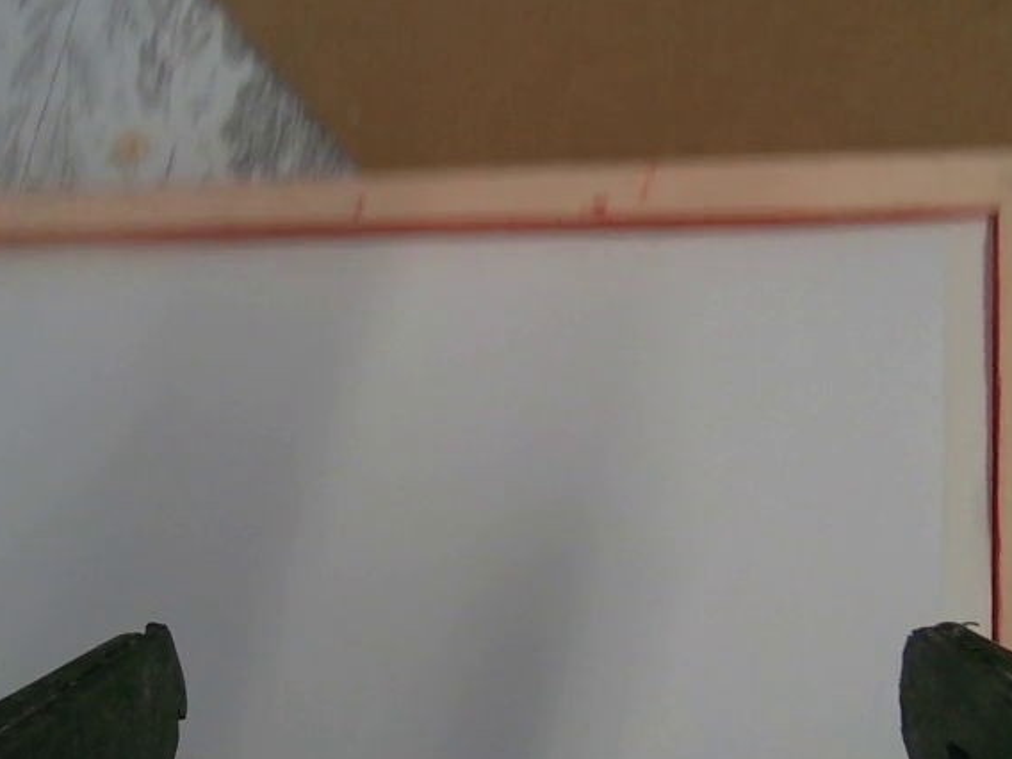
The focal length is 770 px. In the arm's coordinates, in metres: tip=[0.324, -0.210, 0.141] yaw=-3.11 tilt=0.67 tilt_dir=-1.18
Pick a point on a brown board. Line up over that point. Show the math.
Brown board: at (458, 65)
Spot straight below the gripper: (661, 596)
Error right in the picture ~ -0.060 m
Error up in the picture ~ 0.174 m
Picture right, in the arm's axes = (cos(yaw), sin(yaw)) = (cos(-3.11), sin(-3.11)) = (-1.000, -0.032)
Picture up, in the arm's axes = (-sin(yaw), cos(yaw)) = (0.032, -1.000)
Move = error right * picture right + error up * picture up = -0.060 * (-1.000, -0.032) + 0.174 * (0.032, -1.000) = (0.066, -0.172) m
Goal = tip + move = (0.324, -0.210) + (0.066, -0.172) = (0.390, -0.382) m
Distance to move = sqrt(0.066**2 + (-0.172)**2) = 0.184 m
Lined up before moving (within 0.02 m)? 0.184 >= 0.02, so no
